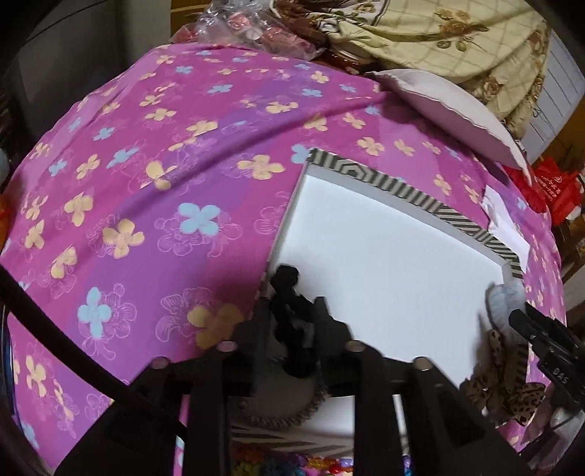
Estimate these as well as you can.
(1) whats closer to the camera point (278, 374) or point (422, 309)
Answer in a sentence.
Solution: Out of point (278, 374) and point (422, 309), closest to the camera is point (278, 374).
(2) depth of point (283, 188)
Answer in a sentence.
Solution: From where the picture was taken, point (283, 188) is about 21.1 centimetres away.
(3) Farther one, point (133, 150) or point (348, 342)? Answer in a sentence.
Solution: Between point (348, 342) and point (133, 150), the one that lies farther from the camera is point (133, 150).
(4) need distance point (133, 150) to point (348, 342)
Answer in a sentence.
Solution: distance from point (133, 150) to point (348, 342) is roughly 28.8 centimetres
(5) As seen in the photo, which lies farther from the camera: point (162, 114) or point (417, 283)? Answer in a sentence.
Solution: In terms of distance to the camera, between point (162, 114) and point (417, 283) the larger belongs to point (162, 114).
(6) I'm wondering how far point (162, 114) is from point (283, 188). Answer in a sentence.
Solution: A straight line from point (283, 188) to point (162, 114) would be 22.1 centimetres long.
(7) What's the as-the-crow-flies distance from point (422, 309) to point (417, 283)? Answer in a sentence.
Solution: Point (422, 309) and point (417, 283) sit about 2.6 centimetres from each other.
